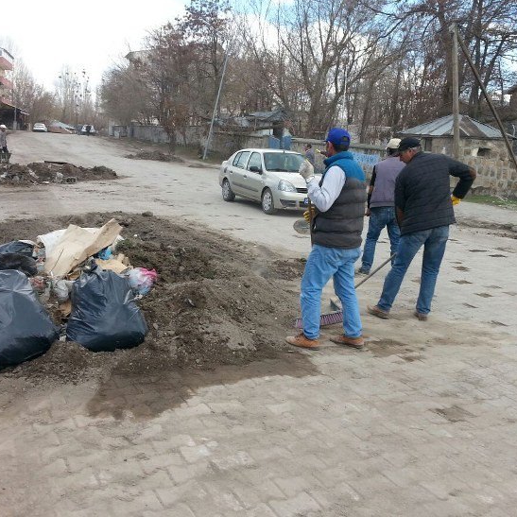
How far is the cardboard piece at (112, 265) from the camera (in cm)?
523.8
